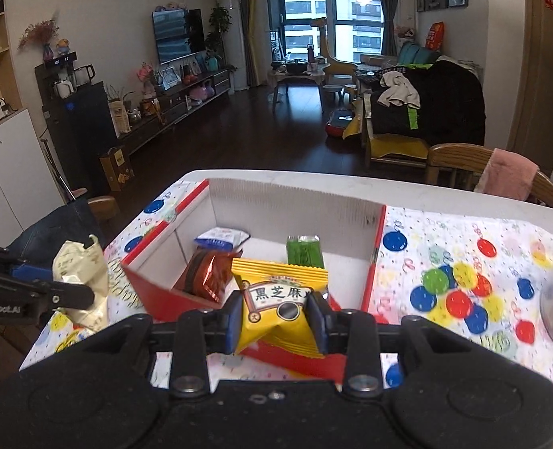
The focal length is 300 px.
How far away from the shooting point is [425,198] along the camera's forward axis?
56.5cm

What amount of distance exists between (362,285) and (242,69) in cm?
476.9

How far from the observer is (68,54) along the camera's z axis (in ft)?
5.533

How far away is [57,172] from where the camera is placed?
5.952 ft

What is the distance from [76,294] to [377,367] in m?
0.201

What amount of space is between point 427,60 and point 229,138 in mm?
2169

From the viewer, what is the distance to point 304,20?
161.31 inches

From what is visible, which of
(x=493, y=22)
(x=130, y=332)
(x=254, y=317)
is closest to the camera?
(x=130, y=332)

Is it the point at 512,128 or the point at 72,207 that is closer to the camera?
the point at 72,207

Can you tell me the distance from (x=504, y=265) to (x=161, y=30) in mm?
3891

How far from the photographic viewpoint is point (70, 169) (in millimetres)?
2027

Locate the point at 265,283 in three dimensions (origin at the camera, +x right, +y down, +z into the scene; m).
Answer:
(-0.005, 0.030, 0.147)

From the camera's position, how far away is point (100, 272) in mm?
202

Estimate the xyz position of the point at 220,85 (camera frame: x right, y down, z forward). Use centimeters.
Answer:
(-82.8, -205.4, 400.3)

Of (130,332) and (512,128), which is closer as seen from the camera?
(130,332)

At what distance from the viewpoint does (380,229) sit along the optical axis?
0.339m

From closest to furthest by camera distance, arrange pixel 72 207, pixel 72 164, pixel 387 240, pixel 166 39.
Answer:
1. pixel 387 240
2. pixel 72 207
3. pixel 72 164
4. pixel 166 39

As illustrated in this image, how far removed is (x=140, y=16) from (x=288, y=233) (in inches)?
135.97

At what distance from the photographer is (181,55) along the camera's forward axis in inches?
131.71

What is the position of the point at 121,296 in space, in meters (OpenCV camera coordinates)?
(-0.248, 0.115, 0.419)

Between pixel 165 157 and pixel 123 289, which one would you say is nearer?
pixel 123 289

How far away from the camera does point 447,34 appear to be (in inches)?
81.76

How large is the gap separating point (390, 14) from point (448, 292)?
188.43 inches
